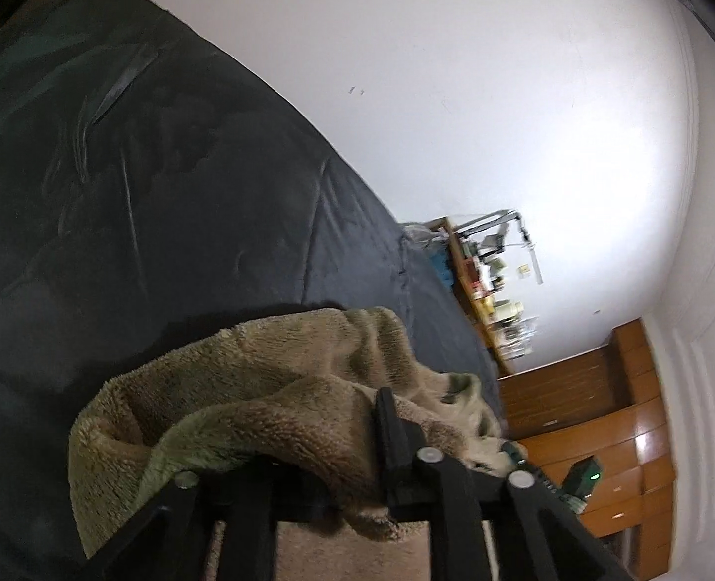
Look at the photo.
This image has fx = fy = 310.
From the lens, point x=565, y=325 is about 282 cm away.
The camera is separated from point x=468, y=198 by 169 cm.
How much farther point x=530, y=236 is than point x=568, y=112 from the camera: 76 cm.
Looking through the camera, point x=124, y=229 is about 9 cm away.
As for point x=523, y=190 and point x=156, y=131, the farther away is point x=523, y=190.
